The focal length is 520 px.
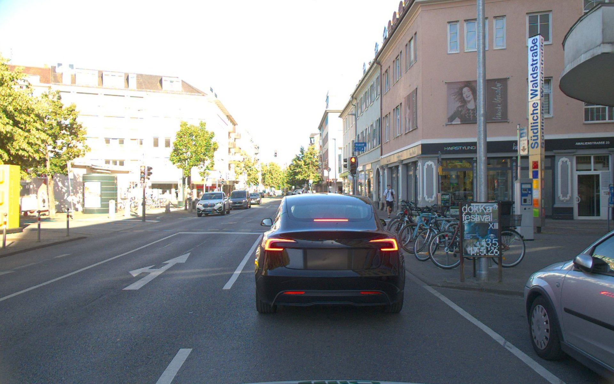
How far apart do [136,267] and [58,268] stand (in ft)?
6.04

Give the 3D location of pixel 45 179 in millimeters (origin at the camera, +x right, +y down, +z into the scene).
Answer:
(-19988, -647, 38701)

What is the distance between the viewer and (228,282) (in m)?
8.59

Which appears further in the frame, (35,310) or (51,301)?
(51,301)

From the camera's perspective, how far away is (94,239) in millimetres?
18014

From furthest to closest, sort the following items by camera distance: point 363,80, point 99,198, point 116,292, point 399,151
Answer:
1. point 363,80
2. point 99,198
3. point 399,151
4. point 116,292

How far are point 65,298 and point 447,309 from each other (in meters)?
5.38

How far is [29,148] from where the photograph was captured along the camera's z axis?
2032cm

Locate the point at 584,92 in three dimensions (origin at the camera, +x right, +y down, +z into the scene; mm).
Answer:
(6688, -2248, 12698)

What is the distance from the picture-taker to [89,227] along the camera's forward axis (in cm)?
2369

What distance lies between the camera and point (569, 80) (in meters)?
11.1

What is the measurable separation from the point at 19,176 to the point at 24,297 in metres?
14.0

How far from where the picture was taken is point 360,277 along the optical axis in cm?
570

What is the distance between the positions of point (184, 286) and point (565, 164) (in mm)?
22360

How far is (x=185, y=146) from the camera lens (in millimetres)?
43386

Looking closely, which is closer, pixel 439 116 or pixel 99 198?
pixel 439 116

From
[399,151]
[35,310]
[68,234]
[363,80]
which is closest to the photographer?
[35,310]

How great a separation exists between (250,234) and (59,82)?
71.1 m

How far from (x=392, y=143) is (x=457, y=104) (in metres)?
9.27

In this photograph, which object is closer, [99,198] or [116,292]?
[116,292]

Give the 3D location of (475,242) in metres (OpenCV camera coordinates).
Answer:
(2.70, 0.84, 8.55)

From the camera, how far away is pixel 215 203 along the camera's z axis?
34307mm

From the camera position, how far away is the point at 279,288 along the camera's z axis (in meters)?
5.61
